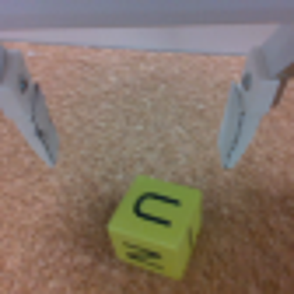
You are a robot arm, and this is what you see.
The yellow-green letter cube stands 3.5 cm high.
